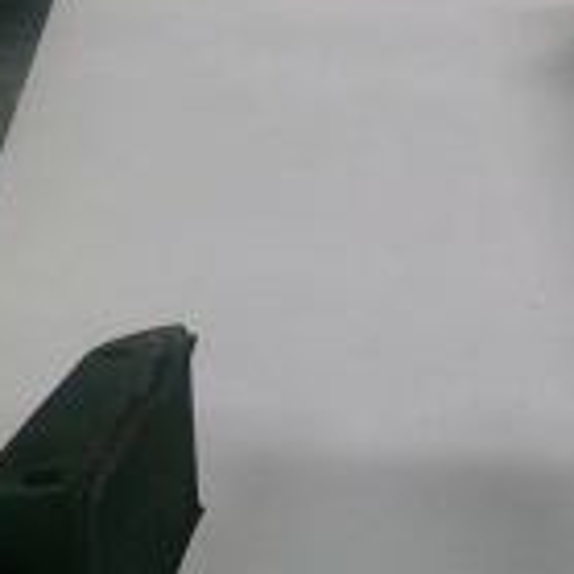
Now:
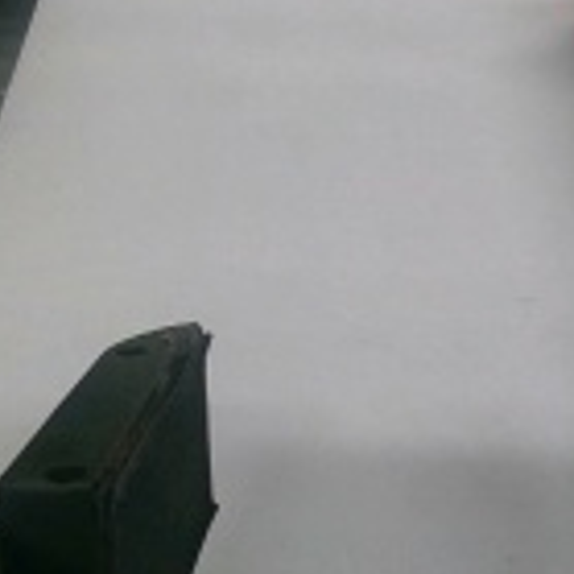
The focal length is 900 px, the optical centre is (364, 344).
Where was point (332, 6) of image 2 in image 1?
[343, 13]
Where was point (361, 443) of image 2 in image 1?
[370, 448]
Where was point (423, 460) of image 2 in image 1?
[431, 465]
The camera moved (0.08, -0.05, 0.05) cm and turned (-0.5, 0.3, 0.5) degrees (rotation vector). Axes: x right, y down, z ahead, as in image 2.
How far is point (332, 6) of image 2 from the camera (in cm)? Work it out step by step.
In image 1: (343, 13)
Lens distortion: small
Without the rotation = (343, 13) rotated by (0.5, -0.3, -0.5) degrees = (335, 4)
Shift in x = 335 - 332 = 3 px, too small to triangulate
Depth by eye ~ 20.3 cm
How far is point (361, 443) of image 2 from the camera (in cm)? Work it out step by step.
In image 1: (370, 448)
Lens distortion: small
Without the rotation = (370, 448) rotated by (0.5, -0.3, -0.5) degrees = (366, 440)
Shift in x = 366 - 361 = 5 px, too small to triangulate
Depth by eye ~ 13.4 cm
